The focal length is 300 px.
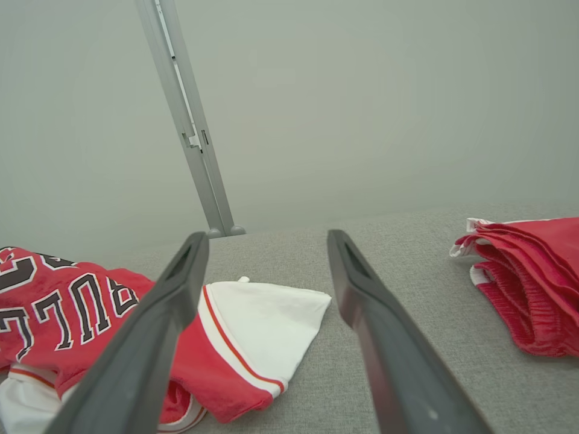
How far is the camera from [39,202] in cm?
77.9

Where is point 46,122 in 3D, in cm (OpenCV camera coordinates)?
(-61.9, -24.2, 68.0)

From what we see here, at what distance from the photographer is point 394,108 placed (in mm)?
656

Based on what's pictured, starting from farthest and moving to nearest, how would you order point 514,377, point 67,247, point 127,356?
1. point 67,247
2. point 514,377
3. point 127,356

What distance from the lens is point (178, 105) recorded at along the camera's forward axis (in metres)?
0.662

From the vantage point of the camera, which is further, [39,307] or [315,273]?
[315,273]

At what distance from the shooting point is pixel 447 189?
732 millimetres

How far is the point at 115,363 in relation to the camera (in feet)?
0.190

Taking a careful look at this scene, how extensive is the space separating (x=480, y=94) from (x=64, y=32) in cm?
90.6

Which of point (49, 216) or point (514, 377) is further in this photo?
point (49, 216)

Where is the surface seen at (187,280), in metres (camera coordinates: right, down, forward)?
(-0.030, 0.019, 0.084)

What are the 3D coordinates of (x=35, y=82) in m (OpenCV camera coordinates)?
(-0.613, -0.327, 0.639)

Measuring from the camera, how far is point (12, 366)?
0.227m

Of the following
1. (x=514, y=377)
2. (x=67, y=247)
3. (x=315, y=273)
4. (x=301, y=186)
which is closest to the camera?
(x=514, y=377)

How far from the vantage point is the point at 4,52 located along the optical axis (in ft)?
1.995

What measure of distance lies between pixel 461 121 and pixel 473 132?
37 mm

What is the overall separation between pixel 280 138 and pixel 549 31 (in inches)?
21.71

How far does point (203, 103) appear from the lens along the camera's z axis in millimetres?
659

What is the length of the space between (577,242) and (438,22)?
0.512 meters

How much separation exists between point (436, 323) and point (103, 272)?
31.2 centimetres

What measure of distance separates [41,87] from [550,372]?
0.986m

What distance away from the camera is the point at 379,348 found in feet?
0.237
